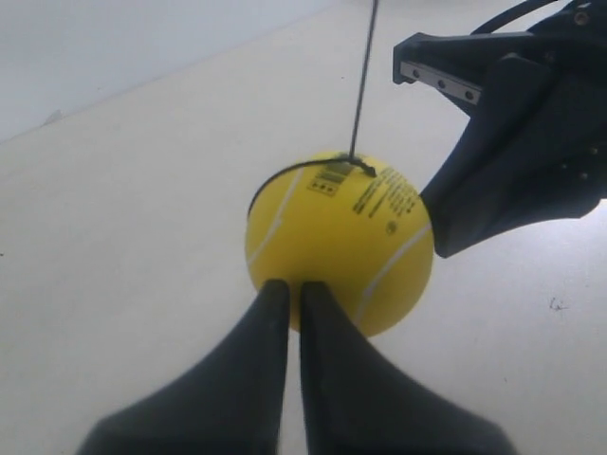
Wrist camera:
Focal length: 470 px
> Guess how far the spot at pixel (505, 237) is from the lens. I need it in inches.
14.0 inches.
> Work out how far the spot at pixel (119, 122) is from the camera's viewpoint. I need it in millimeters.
489 millimeters.
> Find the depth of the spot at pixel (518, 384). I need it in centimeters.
26.3 centimeters.
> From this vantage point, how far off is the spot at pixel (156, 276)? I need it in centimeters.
32.4 centimeters.
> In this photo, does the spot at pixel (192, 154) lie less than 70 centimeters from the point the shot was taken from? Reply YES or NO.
YES.
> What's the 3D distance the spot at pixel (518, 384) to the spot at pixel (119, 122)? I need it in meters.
0.427 meters.
